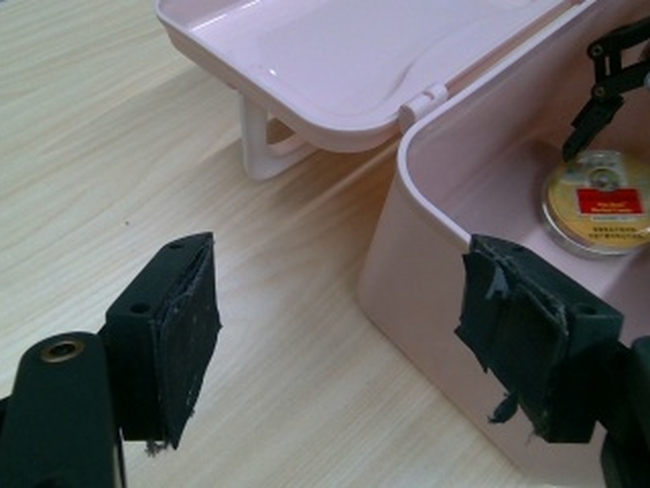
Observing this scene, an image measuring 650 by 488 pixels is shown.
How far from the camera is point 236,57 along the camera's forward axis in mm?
226

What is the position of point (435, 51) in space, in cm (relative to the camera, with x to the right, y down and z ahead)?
(5.7, -9.9, 23.0)

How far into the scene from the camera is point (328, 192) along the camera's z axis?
0.305 meters

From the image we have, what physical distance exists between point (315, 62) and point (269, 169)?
8.5 centimetres

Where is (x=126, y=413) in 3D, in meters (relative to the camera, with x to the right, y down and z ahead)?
(-0.032, 0.028, 0.070)

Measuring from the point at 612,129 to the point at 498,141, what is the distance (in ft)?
0.279

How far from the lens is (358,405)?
0.241 meters

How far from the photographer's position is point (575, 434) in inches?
3.03

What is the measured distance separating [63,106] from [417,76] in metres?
0.261

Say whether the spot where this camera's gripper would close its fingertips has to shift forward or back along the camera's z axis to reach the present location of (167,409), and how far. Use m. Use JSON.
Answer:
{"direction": "back", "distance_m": 0.044}

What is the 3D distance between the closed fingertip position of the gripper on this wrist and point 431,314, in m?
0.096

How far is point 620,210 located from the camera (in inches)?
11.22

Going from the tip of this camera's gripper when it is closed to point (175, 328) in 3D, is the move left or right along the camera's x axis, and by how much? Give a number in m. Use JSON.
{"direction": "left", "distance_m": 0.029}

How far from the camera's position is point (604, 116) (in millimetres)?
256

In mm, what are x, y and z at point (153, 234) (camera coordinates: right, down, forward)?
(-110, -6, 276)

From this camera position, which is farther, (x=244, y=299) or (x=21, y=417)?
(x=244, y=299)

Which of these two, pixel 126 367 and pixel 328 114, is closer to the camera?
pixel 126 367

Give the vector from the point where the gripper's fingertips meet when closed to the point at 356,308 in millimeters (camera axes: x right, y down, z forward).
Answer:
(14, 31, 153)

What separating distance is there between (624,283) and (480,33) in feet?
0.603

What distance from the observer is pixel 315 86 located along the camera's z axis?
22.1cm

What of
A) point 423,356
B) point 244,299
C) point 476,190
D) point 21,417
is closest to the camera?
point 21,417

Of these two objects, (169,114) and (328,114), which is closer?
(328,114)

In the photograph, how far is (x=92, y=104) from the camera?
0.321 m

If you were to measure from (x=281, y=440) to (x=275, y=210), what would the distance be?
0.141 meters

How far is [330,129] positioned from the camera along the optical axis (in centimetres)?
18.2

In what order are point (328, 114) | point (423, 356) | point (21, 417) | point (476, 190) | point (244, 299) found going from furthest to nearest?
point (476, 190)
point (244, 299)
point (423, 356)
point (328, 114)
point (21, 417)

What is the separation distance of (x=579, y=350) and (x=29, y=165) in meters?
0.334
